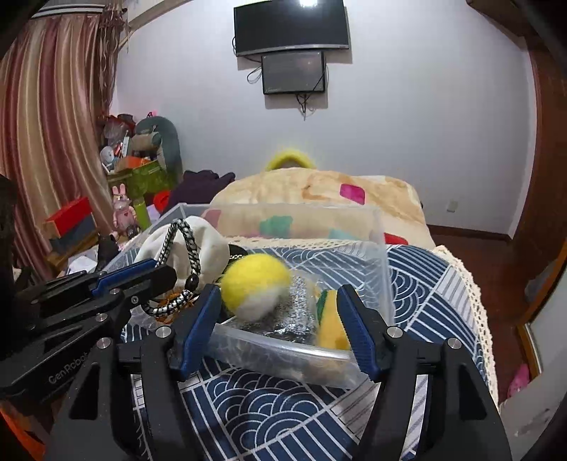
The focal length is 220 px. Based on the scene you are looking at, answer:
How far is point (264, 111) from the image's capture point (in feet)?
4.291

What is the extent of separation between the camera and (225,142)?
1486 mm

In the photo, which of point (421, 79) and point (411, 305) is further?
point (421, 79)

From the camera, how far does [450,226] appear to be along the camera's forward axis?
1380 mm

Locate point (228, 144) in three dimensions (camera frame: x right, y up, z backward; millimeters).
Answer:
(-357, 668, -1491)

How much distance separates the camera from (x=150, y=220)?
3.189 feet

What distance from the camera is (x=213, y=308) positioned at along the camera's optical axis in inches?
3.99

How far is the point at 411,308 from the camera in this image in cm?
16.2

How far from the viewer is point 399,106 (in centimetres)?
106.4

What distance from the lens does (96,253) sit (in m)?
0.725

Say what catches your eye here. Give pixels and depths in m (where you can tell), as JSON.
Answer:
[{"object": "yellow felt ball", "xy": [256, 284], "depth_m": 0.139}, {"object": "clear plastic bin", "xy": [381, 262]}, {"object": "bedspread", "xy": [265, 407], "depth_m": 0.126}]

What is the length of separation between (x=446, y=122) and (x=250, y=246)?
1.583 metres

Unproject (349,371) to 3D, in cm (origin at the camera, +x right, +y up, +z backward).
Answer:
(4.3, -8.0, -10.7)

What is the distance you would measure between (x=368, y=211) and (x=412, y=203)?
561 millimetres

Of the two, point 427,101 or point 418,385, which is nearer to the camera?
point 418,385

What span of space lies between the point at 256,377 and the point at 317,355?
0.275 ft

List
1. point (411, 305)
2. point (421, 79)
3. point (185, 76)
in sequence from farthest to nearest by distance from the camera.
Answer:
1. point (185, 76)
2. point (421, 79)
3. point (411, 305)

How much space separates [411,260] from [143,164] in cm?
166.0
